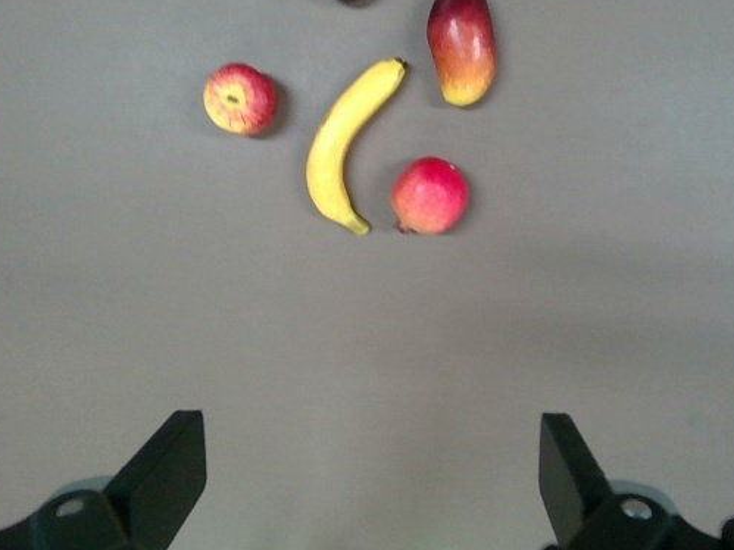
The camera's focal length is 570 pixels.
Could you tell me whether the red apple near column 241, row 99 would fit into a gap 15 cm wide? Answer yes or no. Yes.
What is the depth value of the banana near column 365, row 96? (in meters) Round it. Close to 0.59 m.
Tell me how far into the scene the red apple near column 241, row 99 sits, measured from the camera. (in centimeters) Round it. Somewhere near 57 cm.
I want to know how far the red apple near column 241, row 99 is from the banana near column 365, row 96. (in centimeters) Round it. 12 cm or so.
